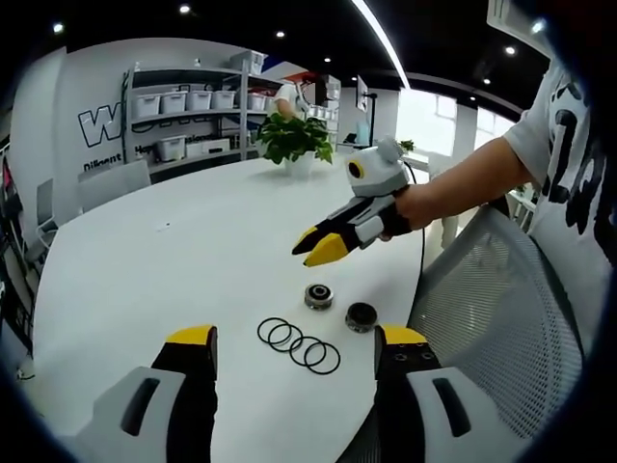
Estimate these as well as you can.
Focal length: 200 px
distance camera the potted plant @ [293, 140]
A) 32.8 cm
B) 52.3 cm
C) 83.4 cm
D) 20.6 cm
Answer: C) 83.4 cm
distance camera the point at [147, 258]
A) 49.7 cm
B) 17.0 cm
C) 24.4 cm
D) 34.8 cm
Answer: D) 34.8 cm
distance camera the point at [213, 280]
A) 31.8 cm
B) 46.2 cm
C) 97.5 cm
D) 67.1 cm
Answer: A) 31.8 cm
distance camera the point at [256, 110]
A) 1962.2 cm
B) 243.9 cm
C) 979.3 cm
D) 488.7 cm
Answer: B) 243.9 cm
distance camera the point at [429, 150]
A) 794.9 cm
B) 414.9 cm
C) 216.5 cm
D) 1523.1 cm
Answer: B) 414.9 cm
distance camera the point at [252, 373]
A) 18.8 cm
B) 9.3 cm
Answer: A) 18.8 cm
